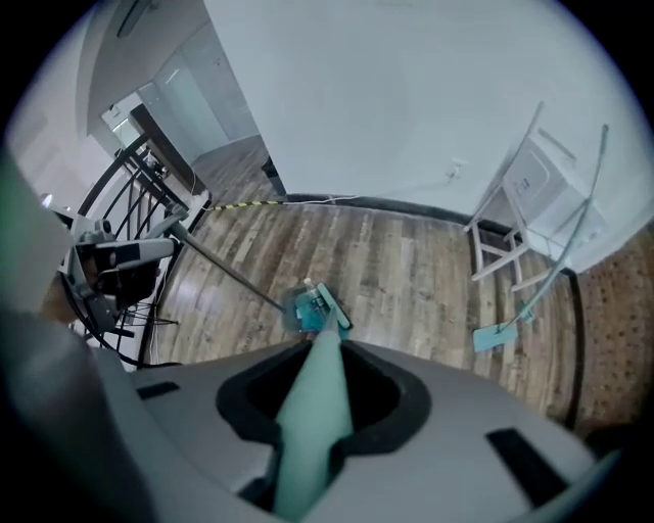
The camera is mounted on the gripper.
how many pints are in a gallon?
8 pints
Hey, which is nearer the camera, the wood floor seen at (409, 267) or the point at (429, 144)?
the point at (429, 144)
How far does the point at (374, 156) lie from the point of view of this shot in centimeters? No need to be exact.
about 68 centimeters
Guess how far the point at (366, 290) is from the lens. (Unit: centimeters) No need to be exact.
about 78 centimeters
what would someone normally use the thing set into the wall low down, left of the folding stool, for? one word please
electricity
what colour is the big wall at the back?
white
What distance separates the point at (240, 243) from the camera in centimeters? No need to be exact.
about 108 centimeters
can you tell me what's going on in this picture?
it's a fisheye view from a gripper holding a pale green pole over a wooden floor, with a long-handled tool leaning by a white folding step stool on the right and a black railing on the left.
